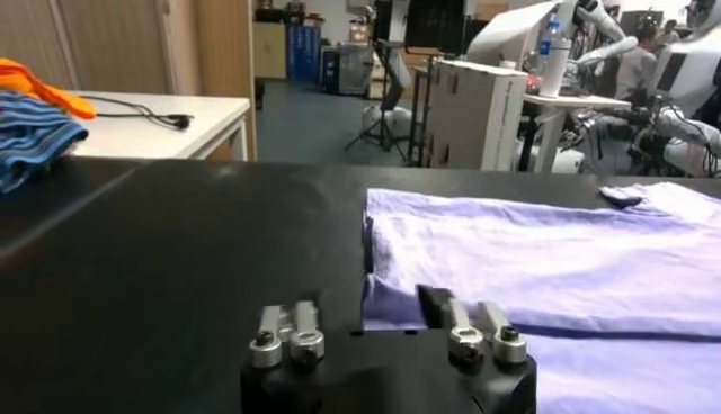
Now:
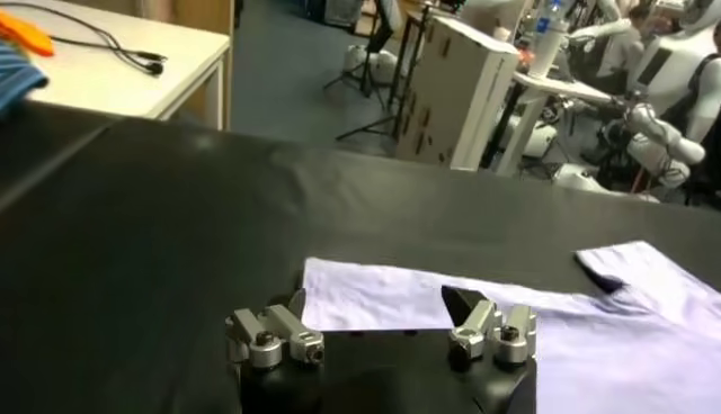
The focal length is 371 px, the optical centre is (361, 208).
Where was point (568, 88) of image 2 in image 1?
[583, 100]
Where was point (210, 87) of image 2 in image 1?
[234, 147]
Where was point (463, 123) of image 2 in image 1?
[483, 149]
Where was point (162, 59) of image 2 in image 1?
[189, 117]
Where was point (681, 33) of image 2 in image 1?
[691, 36]
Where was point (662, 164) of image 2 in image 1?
[707, 166]
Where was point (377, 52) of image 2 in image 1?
[392, 109]
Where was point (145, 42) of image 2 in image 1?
[175, 108]
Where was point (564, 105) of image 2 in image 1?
[586, 124]
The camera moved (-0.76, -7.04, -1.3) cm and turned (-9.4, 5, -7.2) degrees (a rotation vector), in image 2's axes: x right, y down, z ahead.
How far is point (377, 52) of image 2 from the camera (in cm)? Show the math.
Match in image 1: (392, 109)
Lens distortion: small
Without the rotation = (392, 109) rotated by (9.4, -5, 7.2) degrees = (377, 44)
Parallax in y = 44 - 52 = -8 px, too small to triangulate
Depth by eye: about 367.3 cm
